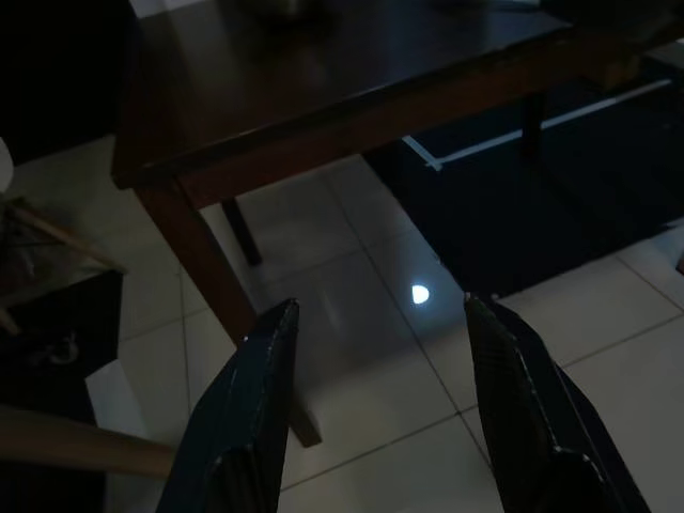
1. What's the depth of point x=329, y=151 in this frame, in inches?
about 18 inches
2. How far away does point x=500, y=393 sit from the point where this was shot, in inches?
about 3 inches
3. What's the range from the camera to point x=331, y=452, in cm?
about 87 centimetres
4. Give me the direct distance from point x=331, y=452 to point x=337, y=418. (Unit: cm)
about 7 centimetres
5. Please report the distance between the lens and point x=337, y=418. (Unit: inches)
about 36 inches
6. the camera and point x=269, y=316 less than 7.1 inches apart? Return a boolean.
true
